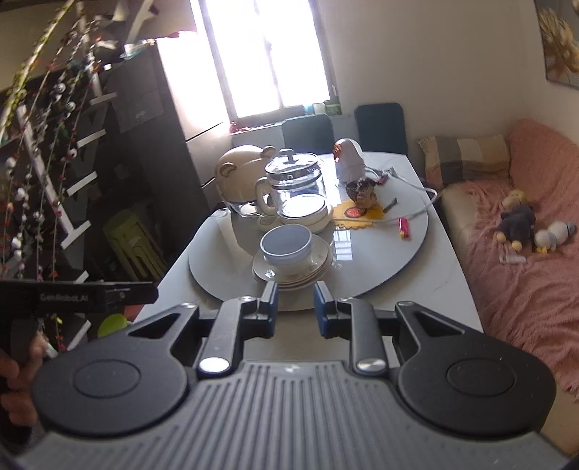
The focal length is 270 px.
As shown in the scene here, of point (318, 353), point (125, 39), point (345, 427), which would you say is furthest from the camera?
point (125, 39)

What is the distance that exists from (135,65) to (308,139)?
1315mm

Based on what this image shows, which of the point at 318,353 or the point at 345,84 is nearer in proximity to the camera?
the point at 318,353

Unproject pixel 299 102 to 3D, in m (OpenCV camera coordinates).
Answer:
(0.048, -0.930, 1.920)

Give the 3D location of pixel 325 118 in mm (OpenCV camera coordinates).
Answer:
(213, -689, 1666)

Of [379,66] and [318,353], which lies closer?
[318,353]

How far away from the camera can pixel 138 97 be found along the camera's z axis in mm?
1454

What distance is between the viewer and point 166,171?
1.730 metres

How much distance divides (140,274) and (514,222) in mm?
2346

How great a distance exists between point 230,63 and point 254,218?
1583mm

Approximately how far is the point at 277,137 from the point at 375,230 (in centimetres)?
141.9

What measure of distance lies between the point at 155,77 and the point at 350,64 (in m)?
1.310

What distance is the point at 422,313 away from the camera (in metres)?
0.080

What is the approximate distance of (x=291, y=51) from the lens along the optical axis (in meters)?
1.705

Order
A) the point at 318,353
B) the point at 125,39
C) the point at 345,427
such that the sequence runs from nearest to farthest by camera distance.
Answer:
the point at 345,427
the point at 318,353
the point at 125,39

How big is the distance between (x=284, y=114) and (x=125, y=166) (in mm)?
1557

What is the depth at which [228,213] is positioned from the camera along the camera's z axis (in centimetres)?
101.5

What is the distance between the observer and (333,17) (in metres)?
1.438

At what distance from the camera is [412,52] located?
1423 millimetres

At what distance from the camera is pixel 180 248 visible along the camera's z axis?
7.057 ft

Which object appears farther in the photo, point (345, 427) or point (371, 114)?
point (371, 114)

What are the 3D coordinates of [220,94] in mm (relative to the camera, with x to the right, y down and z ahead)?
(-569, -1011, 1887)

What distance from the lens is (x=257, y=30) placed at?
1.637 meters
